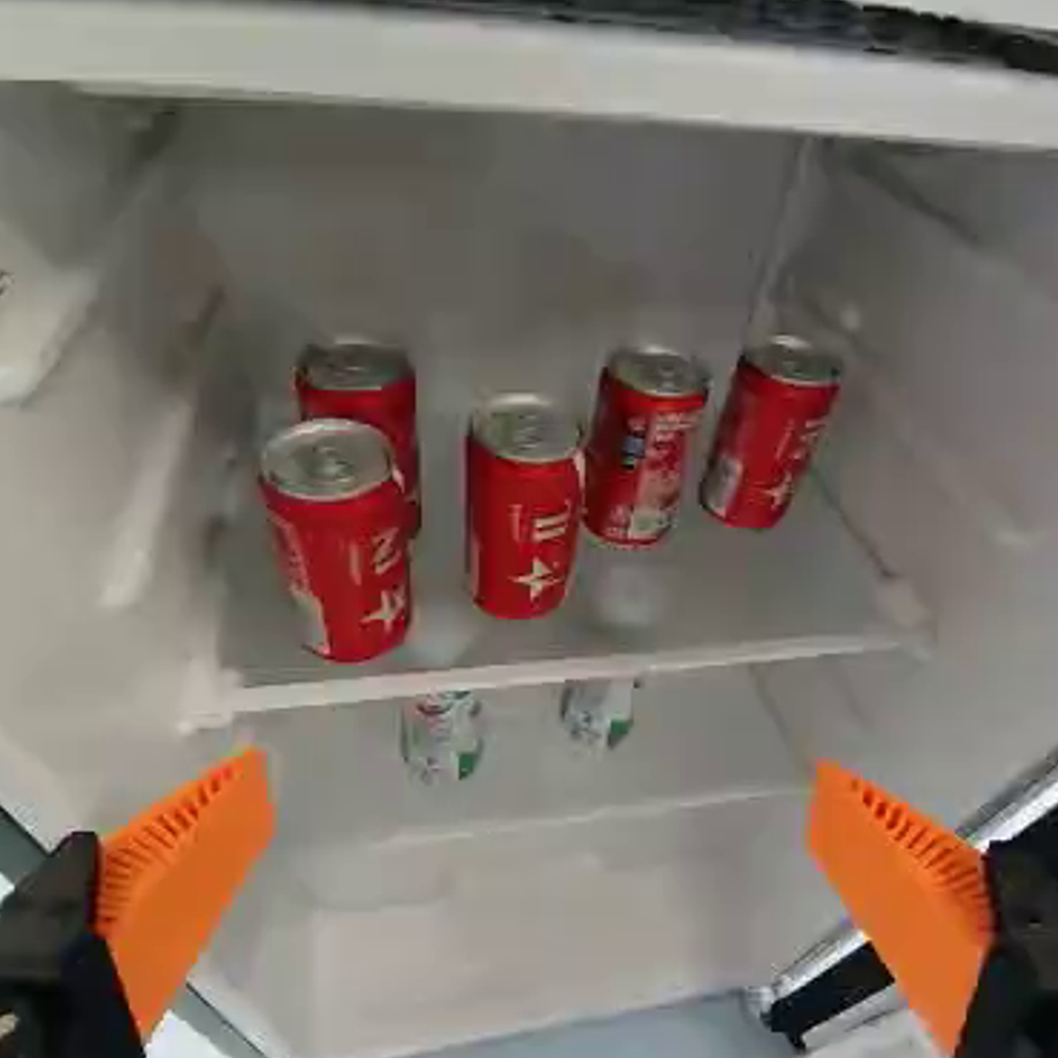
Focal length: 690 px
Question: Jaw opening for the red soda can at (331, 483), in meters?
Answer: roughly 0.053 meters

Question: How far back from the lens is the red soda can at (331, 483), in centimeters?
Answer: roughly 26.9 centimeters

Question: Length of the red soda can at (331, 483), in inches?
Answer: roughly 4.3 inches

